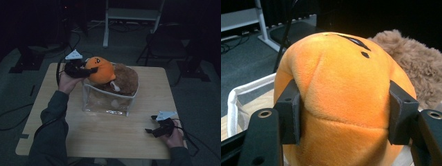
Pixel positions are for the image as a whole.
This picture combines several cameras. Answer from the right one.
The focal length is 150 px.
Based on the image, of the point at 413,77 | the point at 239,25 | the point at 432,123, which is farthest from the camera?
the point at 239,25

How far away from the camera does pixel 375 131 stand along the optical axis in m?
0.077

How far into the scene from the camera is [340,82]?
0.253ft

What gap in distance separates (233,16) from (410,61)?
1782mm

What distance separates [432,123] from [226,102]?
1.363 metres

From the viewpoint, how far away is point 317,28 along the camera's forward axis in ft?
3.957

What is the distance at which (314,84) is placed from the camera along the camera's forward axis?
77mm

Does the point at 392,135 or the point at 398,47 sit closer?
the point at 392,135

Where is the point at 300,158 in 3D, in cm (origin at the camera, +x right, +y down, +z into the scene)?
(-1.7, 4.1, 8.1)

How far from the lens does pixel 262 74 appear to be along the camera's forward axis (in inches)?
54.86

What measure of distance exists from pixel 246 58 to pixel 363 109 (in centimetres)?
175.3

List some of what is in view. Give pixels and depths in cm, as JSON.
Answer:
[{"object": "orange plush toy", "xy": [342, 100], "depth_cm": 7.6}]

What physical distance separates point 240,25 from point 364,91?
6.124 feet

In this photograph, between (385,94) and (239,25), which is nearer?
(385,94)

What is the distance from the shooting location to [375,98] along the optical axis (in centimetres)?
8.0

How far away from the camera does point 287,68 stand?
100 mm

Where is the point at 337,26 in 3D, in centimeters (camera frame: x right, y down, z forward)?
(5.3, -46.4, 123.8)

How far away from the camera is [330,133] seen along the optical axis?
73 mm
